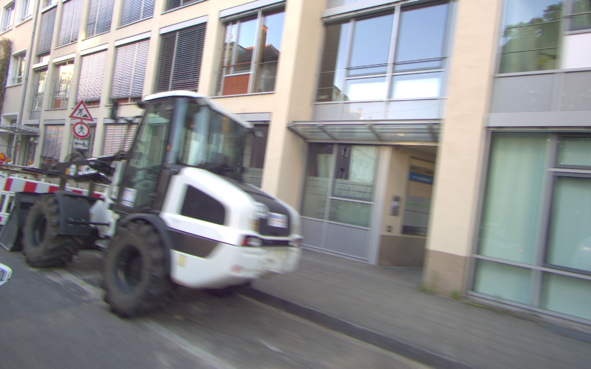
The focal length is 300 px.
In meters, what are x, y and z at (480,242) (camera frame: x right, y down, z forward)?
(3.58, 0.93, 5.93)

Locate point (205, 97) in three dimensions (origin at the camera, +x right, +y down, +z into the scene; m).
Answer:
(-1.11, -1.10, 3.66)

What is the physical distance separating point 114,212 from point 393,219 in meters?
6.03

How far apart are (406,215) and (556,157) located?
130 inches

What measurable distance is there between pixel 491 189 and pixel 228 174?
16.9 feet

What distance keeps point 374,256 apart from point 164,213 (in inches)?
217

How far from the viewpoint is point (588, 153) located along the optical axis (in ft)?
16.5

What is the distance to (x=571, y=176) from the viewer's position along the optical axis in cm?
496

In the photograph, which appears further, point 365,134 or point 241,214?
point 365,134

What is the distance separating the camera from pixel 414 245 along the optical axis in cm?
795

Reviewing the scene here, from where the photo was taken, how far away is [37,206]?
4.31 meters

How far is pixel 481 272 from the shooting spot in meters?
5.84

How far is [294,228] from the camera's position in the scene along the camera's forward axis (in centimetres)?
384

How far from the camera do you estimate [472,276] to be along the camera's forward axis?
18.2ft

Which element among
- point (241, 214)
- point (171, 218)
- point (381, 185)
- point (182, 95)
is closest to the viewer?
point (241, 214)

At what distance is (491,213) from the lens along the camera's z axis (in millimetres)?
5631

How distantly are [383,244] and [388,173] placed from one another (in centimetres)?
171

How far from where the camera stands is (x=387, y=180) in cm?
753

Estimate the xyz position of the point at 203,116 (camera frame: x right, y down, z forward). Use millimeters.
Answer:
(-1230, -972, 4019)

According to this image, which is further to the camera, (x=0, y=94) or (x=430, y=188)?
(x=0, y=94)

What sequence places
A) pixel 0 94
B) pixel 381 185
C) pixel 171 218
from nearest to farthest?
pixel 171 218 < pixel 381 185 < pixel 0 94

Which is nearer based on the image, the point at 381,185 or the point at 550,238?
the point at 550,238

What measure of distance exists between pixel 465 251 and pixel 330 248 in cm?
345
